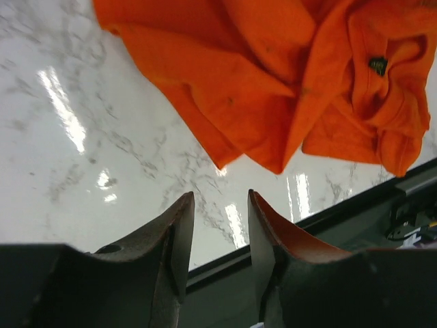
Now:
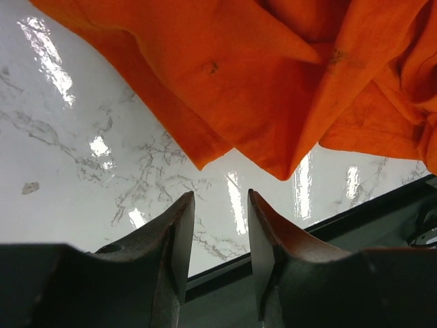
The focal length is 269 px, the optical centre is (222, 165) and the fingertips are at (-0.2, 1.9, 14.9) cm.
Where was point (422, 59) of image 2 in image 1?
[363, 91]
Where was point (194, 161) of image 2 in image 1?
[216, 164]
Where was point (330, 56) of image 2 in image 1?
[300, 91]
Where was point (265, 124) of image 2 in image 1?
[263, 137]
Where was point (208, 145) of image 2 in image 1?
[226, 152]
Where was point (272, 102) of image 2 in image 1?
[267, 123]
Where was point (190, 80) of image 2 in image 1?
[216, 110]
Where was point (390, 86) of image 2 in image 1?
[347, 110]
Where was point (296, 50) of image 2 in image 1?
[279, 90]
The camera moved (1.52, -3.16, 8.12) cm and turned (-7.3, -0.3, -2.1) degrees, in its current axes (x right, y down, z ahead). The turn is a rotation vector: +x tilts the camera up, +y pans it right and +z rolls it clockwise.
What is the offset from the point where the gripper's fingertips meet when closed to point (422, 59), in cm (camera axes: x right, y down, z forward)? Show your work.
In image 1: (363, 91)
Lens distortion: small
Without the rotation = (363, 91) rotated by (7.3, 0.3, 2.1) degrees = (374, 58)
Disparity in x = 374 − 422 = -48 px
Pixels from centre = 374 − 222 = 152 px
Depth = (focal length × move right − pixels from centre × move ahead) ÷ disparity = (269 × 1.52 − 152 × 8.12) ÷ (-48) = (408.88 − 1234.24) ÷ (-48) = -825.36 ÷ (-48) = 17.2 cm
Right of the camera ≈ 13.0 cm
Down from the camera ≈ -6.8 cm
From the fingertips = (right, down, depth) − fingertips = (13.0, -6.8, 17.2) − (-0.2, 1.9, 14.9) = (13.2, -8.7, 2.3) cm
Would the fingertips close on that exact spot? no
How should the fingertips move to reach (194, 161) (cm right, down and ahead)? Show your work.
In image 1: (216, 164)
Lens distortion: small
Without the rotation = (216, 164) rotated by (7.3, 0.3, 2.1) degrees = (218, 129)
Disparity in y = 129 − 161 = -32 px
Pixels from centre = 129 − 165 = -36 px
Depth = (focal length × move down − pixels from centre × move ahead) ÷ disparity = (269 × (-3.16) − (-36) × 8.12) ÷ (-32) = (-850.04 − (-292.32)) ÷ (-32) = -557.72 ÷ (-32) = 17.4 cm
Right of the camera = (x − centre x) × depth ÷ focal length = (194 − 222) × 17.4 ÷ 269 = -1.8 cm
Down from the camera = (y − centre y) × depth ÷ focal length = (161 − 165) × 17.4 ÷ 269 = -0.3 cm
From the fingertips = (right, down, depth) − fingertips = (-1.8, -0.3, 17.4) − (-0.2, 1.9, 14.9) = (-1.6, -2.2, 2.5) cm
Would the fingertips close on that exact spot? no
